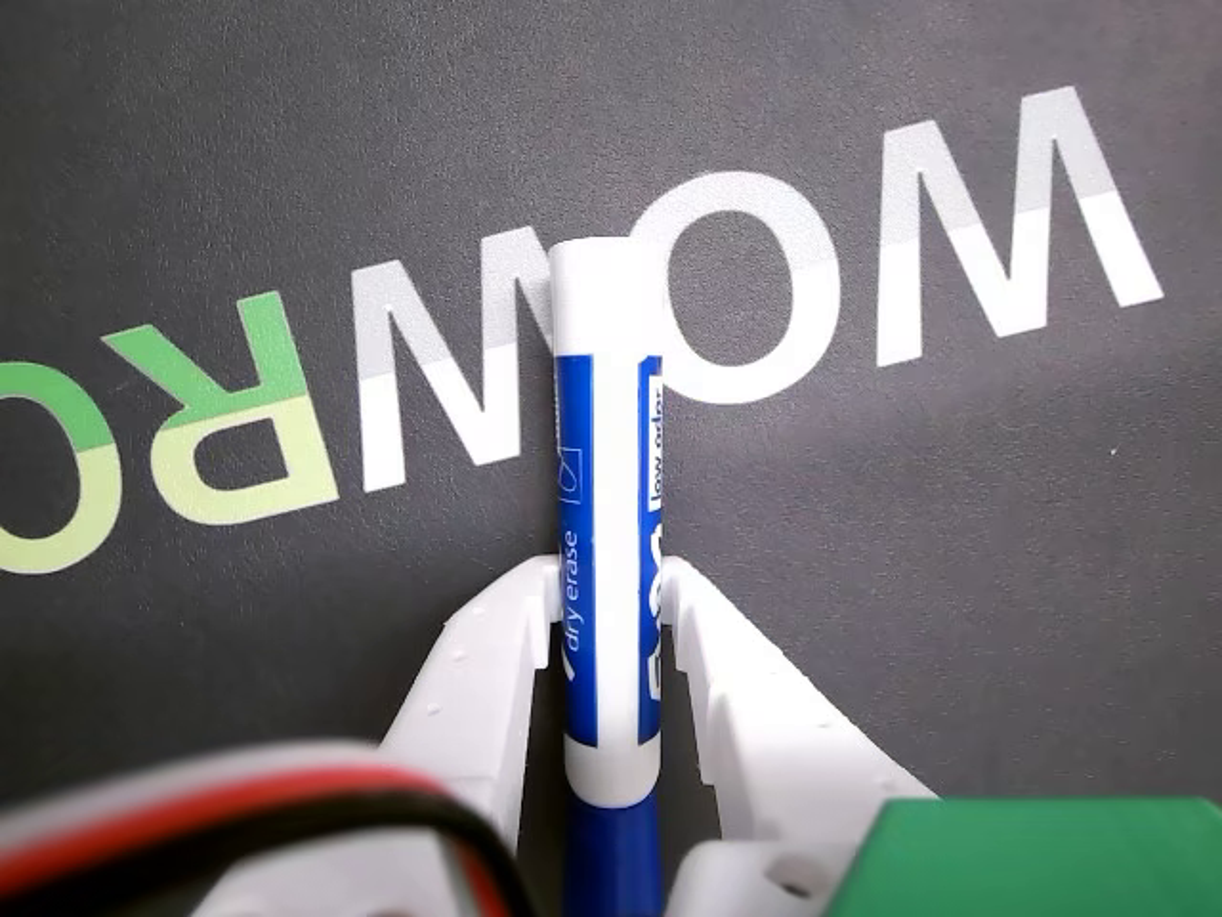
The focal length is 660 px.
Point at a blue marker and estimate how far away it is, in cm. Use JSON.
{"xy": [604, 277], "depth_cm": 12.5}
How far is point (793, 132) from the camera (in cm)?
14.9
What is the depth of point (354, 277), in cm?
15.3
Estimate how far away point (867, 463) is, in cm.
15.7
